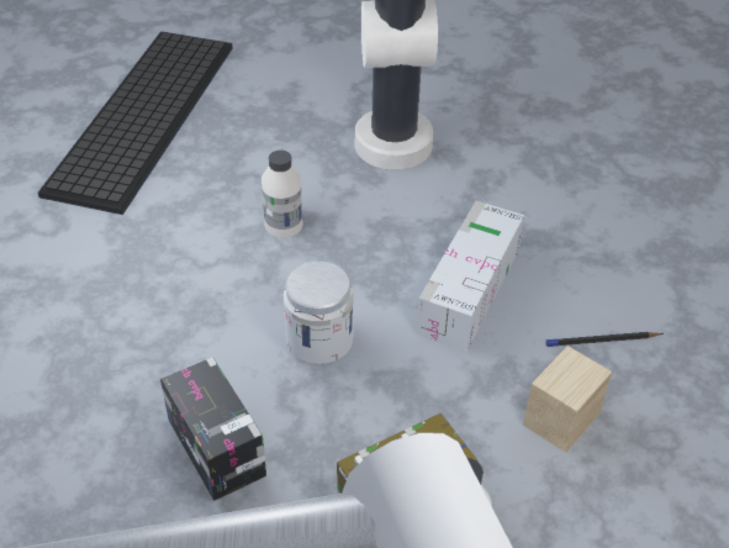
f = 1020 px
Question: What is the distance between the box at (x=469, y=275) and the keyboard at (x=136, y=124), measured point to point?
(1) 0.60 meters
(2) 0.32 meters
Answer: (1)

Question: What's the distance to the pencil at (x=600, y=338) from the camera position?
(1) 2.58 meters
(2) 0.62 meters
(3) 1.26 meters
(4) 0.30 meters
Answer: (3)

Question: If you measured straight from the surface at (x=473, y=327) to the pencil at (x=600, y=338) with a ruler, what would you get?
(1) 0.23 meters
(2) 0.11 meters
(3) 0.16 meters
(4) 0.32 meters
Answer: (3)

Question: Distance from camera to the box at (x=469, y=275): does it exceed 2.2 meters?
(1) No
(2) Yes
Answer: (1)

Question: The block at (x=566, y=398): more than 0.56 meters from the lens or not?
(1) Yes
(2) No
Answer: (1)

